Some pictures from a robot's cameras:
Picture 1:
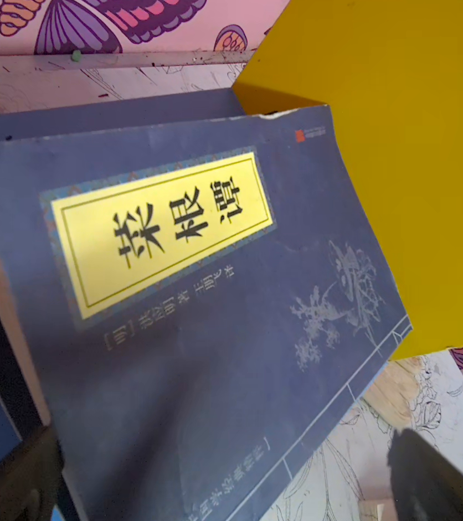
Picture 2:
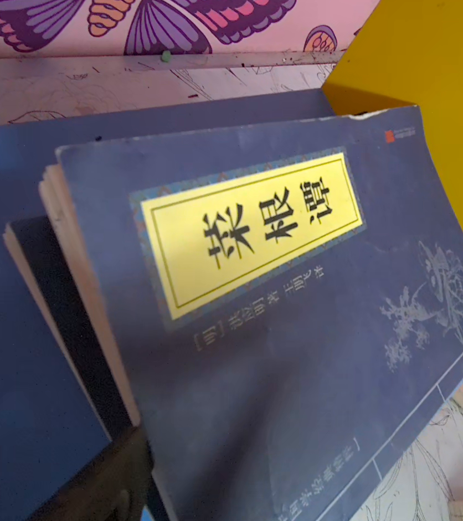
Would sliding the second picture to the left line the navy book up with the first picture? Yes.
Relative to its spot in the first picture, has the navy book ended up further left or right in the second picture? Right.
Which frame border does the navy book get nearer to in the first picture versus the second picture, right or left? Left.
